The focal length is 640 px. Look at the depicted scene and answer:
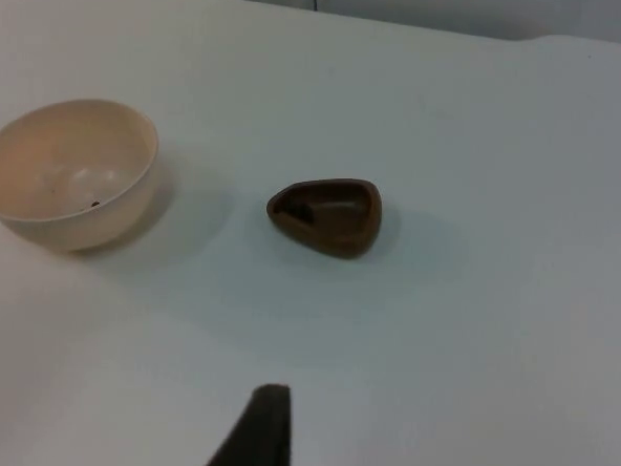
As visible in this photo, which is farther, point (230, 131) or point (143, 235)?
point (230, 131)

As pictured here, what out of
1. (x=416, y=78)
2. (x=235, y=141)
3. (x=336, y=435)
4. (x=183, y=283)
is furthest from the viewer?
(x=416, y=78)

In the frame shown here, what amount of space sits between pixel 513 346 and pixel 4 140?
0.433 meters

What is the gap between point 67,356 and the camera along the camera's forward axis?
459 millimetres

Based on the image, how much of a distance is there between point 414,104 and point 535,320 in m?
0.270

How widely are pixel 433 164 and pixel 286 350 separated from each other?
0.764 ft

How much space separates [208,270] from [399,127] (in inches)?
9.46

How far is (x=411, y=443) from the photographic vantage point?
0.403 meters

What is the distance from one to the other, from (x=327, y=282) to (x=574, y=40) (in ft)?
1.393

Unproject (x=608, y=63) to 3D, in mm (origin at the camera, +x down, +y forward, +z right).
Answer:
(-174, 677, 307)

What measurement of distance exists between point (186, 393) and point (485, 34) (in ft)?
1.780

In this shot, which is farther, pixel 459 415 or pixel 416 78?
pixel 416 78

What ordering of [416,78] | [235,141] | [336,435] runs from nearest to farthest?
[336,435] → [235,141] → [416,78]

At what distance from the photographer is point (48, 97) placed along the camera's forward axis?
681 millimetres

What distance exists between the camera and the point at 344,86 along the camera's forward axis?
2.201ft

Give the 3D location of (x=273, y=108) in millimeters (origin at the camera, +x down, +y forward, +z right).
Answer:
(-126, 651, -38)

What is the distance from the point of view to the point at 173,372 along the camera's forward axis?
0.446 m

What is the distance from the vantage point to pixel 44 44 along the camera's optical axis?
75.2 cm

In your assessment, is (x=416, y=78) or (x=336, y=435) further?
(x=416, y=78)

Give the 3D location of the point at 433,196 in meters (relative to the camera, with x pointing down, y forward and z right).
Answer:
(-0.031, 0.554, 0.106)

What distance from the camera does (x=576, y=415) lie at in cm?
41.1

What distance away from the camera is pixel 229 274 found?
50.4 centimetres

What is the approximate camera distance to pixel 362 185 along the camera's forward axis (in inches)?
20.75
